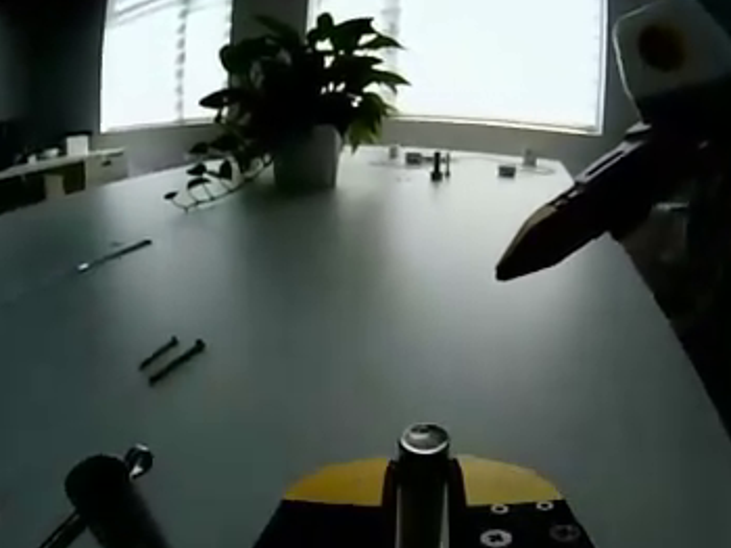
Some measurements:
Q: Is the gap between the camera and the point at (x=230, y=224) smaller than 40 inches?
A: Yep.
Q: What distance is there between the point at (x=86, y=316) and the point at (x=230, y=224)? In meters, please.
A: 0.300 meters.
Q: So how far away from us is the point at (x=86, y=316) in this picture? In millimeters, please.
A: 314 millimeters.
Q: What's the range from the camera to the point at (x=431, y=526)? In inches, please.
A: 4.8 inches.
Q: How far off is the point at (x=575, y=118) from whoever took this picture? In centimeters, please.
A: 205.3 centimeters.
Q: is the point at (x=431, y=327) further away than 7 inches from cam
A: Yep.
